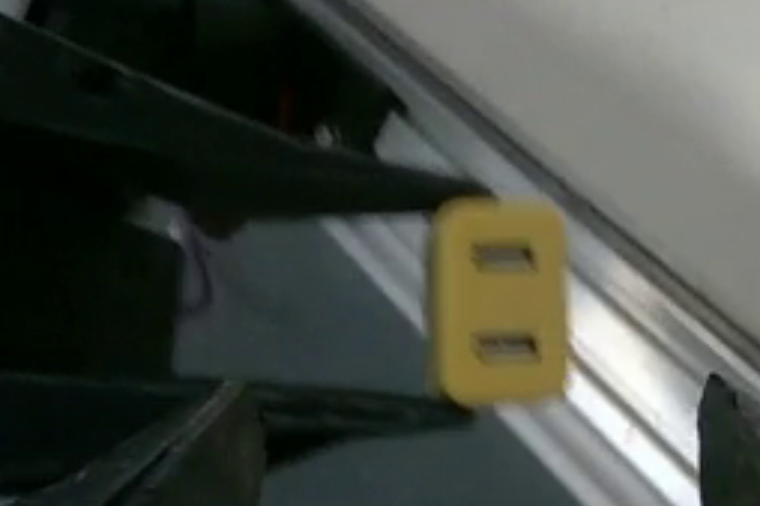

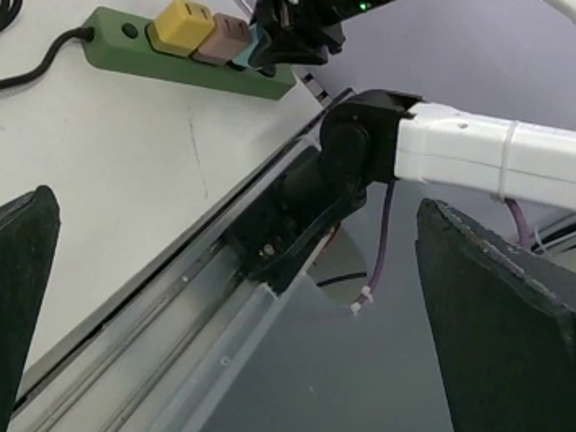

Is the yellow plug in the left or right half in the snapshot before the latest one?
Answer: right
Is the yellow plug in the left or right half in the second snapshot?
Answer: left
